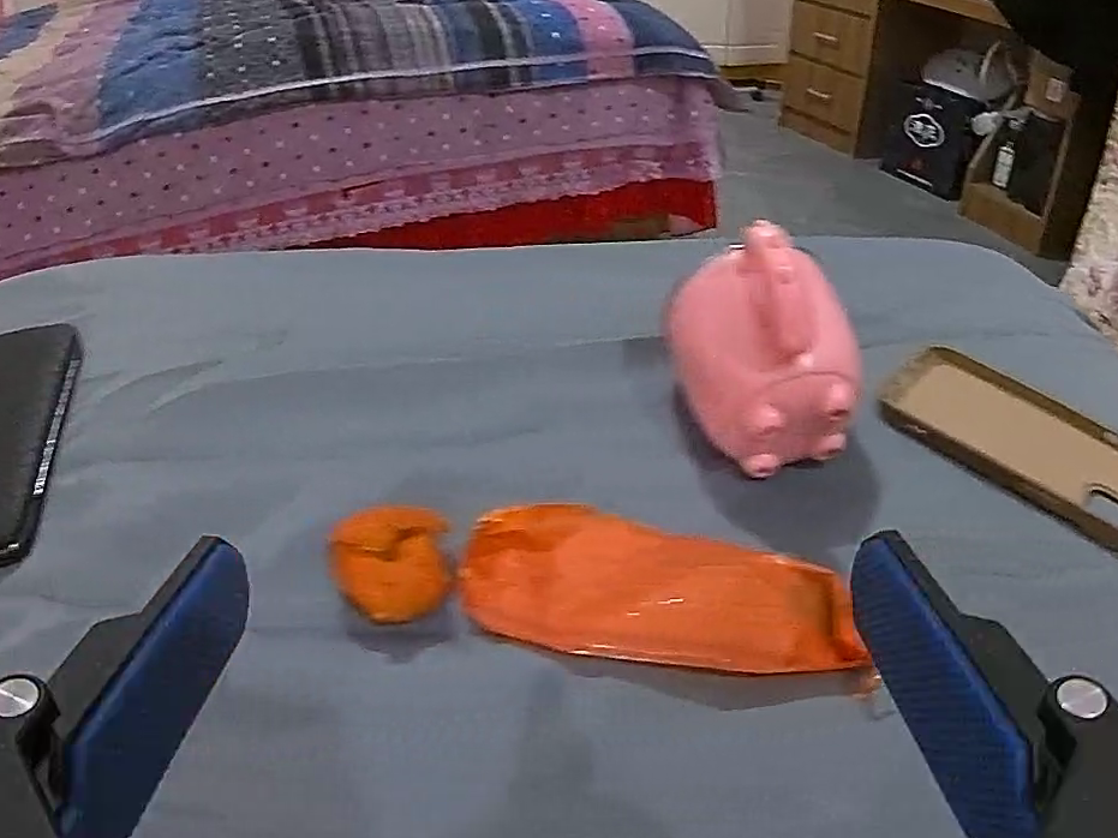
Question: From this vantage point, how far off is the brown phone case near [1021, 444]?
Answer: Looks like 29.8 cm.

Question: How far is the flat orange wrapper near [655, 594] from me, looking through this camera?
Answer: The flat orange wrapper near [655, 594] sits about 23.7 cm away.

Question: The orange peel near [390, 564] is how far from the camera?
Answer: Maybe 22.9 cm.

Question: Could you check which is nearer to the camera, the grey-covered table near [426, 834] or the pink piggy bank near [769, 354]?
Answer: The grey-covered table is the nearer one.

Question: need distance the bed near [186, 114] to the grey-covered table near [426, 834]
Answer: Approximately 98.9 cm.

